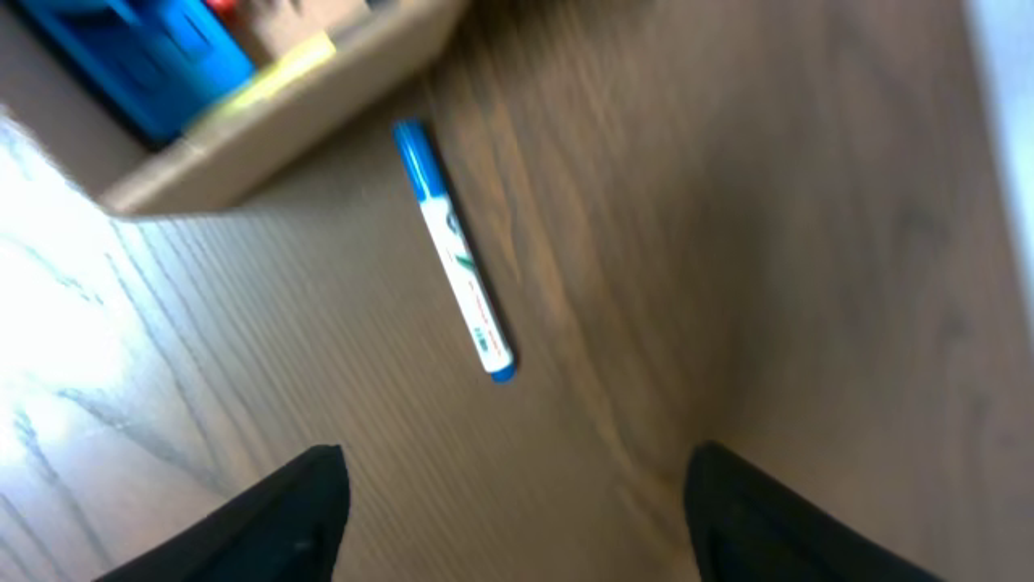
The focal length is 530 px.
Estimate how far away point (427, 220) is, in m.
0.256
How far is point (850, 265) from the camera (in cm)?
34.1
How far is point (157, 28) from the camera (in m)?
0.208
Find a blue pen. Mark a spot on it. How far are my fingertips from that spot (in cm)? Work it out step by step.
Where the fingertips would meet: pixel (511, 481), depth ~ 9.5 cm
Blue pen: pixel (411, 138), depth ~ 25.0 cm
Forward = object depth - fingertip depth = 25.0 - 9.5 = 15.5 cm
Right of the fingertips ~ -4.8 cm
Down from the fingertips ~ -10.7 cm
Total distance = sqrt(forward**2 + right**2 + down**2) = sqrt(15.5**2 + (-4.8)**2 + (-10.7)**2) = 19.4 cm
